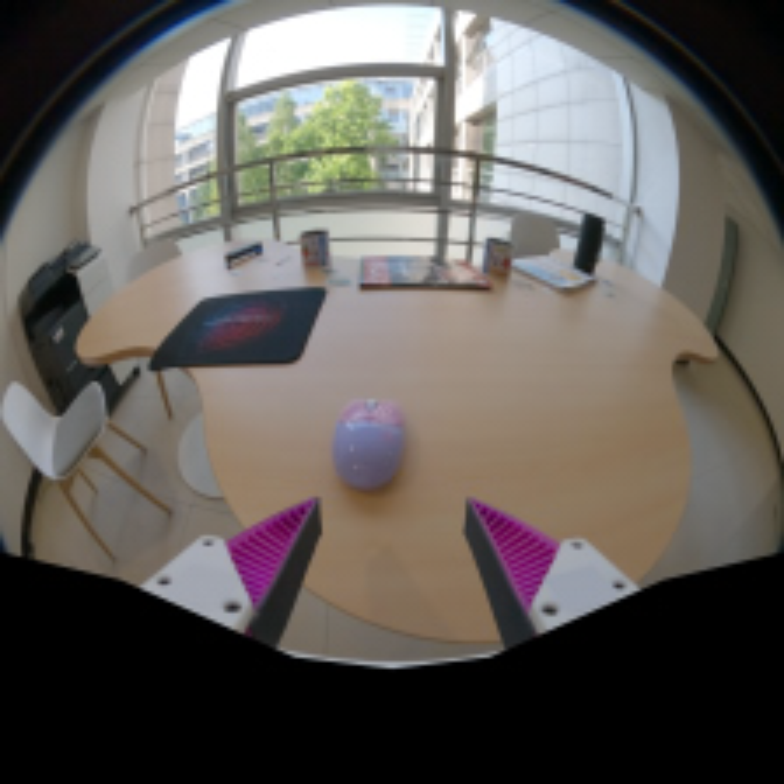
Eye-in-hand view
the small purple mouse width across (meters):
0.057
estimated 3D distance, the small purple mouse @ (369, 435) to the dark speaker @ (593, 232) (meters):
0.953
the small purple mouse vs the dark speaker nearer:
small purple mouse
